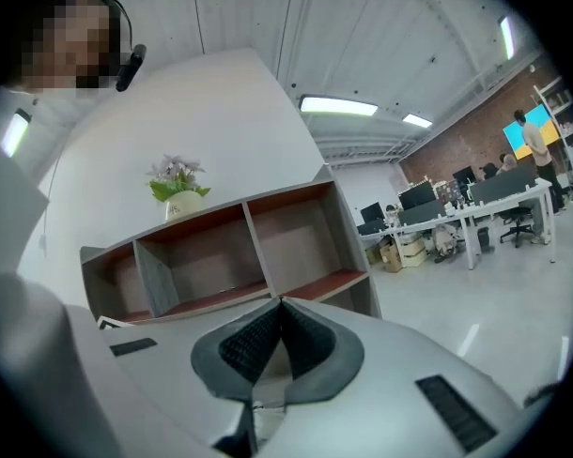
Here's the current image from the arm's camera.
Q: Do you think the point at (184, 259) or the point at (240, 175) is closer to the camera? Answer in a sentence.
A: Comparing the point at (184, 259) and the point at (240, 175), the smaller distance from the camera belongs to the point at (184, 259).
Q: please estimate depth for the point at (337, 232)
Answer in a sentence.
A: The camera is separated from the point at (337, 232) by 17.2 in.
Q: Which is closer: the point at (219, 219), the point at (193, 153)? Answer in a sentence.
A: Of the point at (219, 219) and the point at (193, 153), the one in front from the camera's view is the point at (219, 219).
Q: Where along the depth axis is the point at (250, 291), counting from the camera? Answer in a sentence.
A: The point at (250, 291) is at a depth of 12.3 in.
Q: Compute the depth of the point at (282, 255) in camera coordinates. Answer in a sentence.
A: In camera coordinates, the point at (282, 255) has a depth of 17.5 in.
